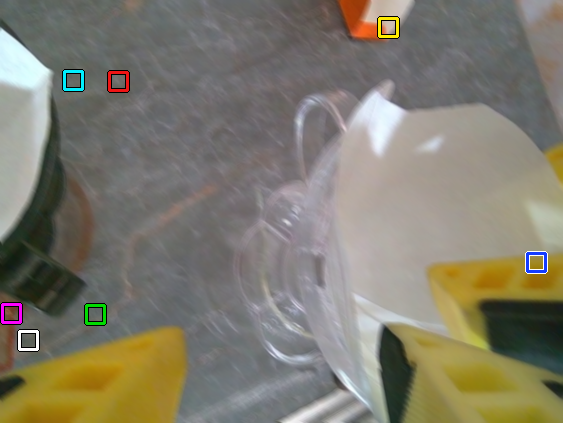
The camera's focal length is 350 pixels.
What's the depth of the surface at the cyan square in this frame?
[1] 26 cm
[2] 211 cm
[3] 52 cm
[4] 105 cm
1
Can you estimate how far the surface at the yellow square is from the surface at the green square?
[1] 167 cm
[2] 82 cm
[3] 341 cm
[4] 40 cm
4
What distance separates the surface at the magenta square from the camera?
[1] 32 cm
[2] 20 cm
2
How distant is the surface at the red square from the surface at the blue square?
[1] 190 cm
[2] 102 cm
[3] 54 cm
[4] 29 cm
4
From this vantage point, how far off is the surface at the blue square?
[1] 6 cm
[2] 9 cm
2
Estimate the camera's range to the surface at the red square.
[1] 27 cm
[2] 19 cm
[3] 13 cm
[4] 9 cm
1
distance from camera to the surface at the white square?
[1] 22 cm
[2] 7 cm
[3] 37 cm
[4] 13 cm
1
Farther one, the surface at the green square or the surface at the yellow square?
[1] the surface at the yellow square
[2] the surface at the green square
1
